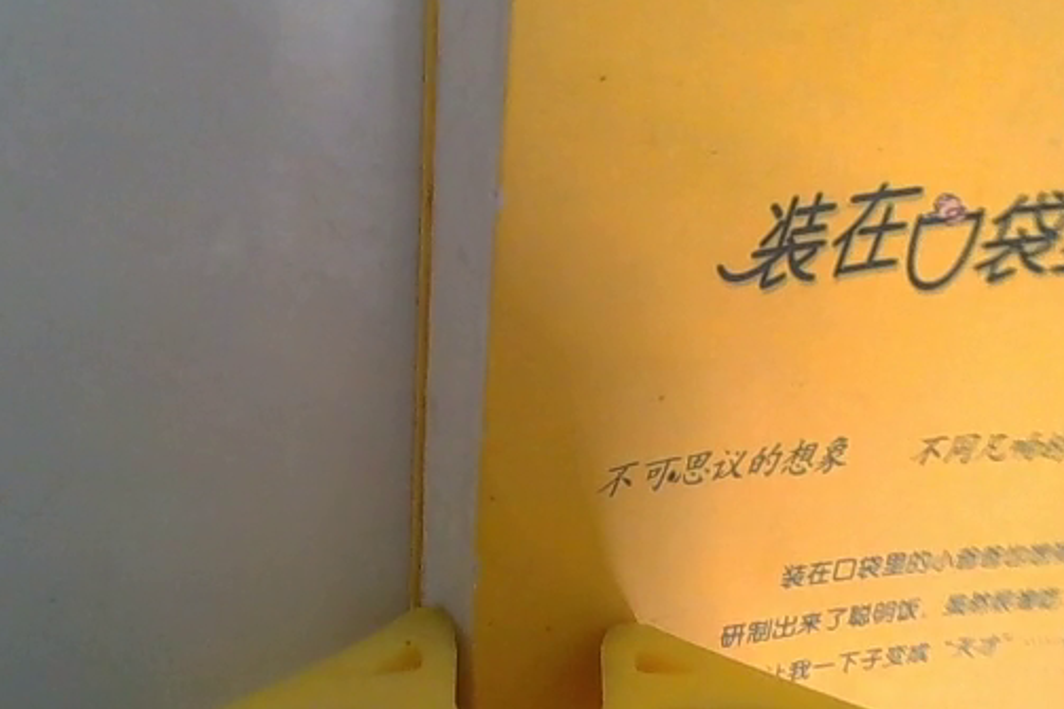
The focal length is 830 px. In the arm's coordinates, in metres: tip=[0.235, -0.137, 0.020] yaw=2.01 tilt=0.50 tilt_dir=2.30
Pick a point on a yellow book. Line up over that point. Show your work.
Yellow book: at (832, 411)
Spot straight below the gripper: (535, 661)
Offset right in the image: about 0.029 m
Offset up in the image: about 0.028 m
Image right, in the arm's axes = (cos(yaw), sin(yaw)) = (cos(2.01), sin(2.01)) = (-0.425, 0.905)
Image up, in the arm's axes = (-sin(yaw), cos(yaw)) = (-0.905, -0.425)
Move = offset right * image right + offset up * image up = 0.029 * (-0.425, 0.905) + 0.028 * (-0.905, -0.425) = (-0.038, 0.014) m
Target = tip + move = (0.235, -0.137) + (-0.038, 0.014) = (0.197, -0.123) m
Distance to move = sqrt((-0.038)^2 + 0.014^2) = 0.040 m
Already lined up (within 0.02 m)? 0.040 >= 0.02, so no
